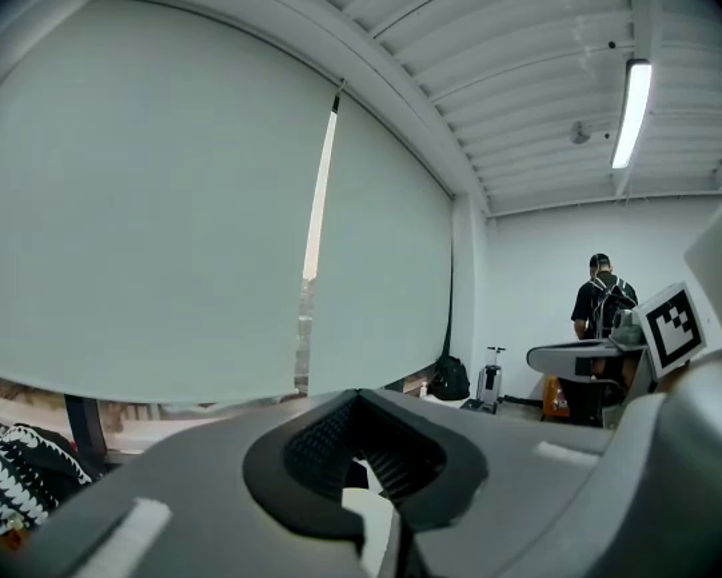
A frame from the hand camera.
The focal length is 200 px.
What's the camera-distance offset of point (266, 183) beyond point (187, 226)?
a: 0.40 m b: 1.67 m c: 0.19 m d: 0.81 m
c: 0.19 m
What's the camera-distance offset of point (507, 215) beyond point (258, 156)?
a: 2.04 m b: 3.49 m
a: 2.04 m
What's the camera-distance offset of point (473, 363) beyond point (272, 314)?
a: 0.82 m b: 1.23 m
b: 1.23 m
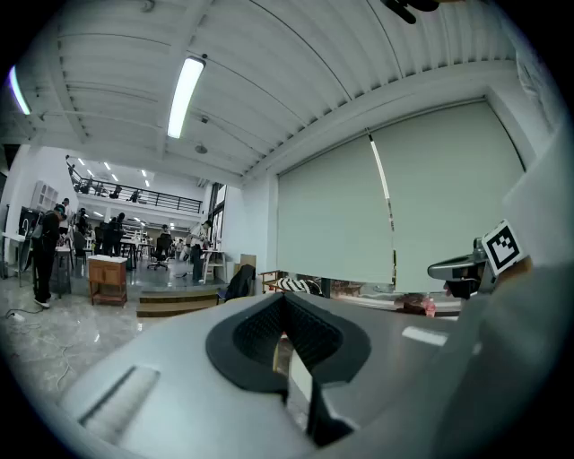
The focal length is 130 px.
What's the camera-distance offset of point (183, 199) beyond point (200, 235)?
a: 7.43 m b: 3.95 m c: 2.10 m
c: 2.10 m
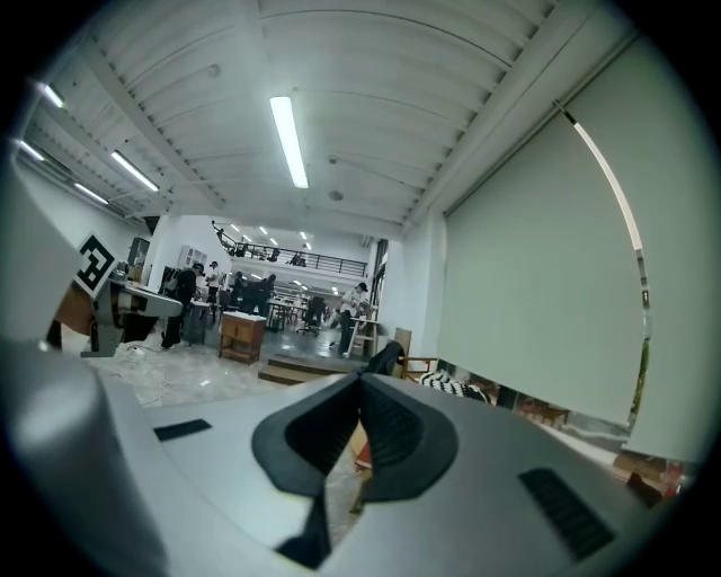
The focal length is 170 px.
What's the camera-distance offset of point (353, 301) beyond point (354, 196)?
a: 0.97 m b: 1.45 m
a: 0.97 m
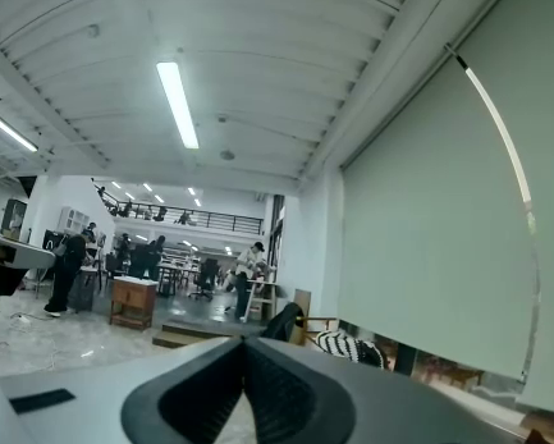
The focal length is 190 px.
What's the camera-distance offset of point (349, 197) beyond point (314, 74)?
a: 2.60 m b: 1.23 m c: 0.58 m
c: 0.58 m
